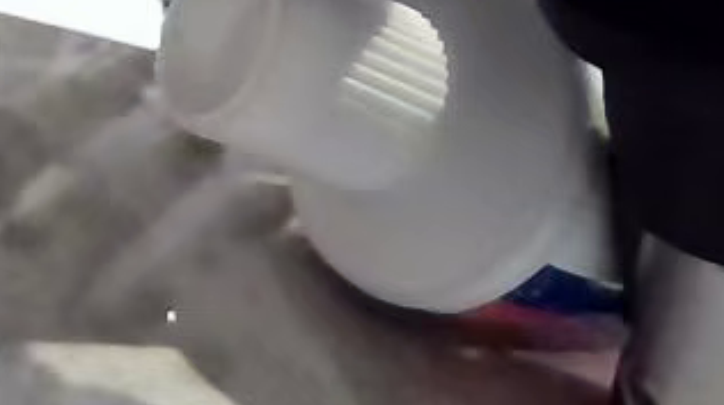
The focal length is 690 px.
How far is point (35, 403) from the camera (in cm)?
8.3
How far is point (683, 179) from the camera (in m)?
0.06
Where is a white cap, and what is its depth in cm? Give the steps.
Position in the image: (296, 67)
Endpoints: (170, 11), (434, 128)
Span in the image = √((434 - 170)² + (128 - 11)²) = 289 px
True span ≈ 3.2 cm
Distance = focal length × true span / span in the image = 690 × 3.2 / 289 = 7.6 cm
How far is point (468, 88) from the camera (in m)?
0.07
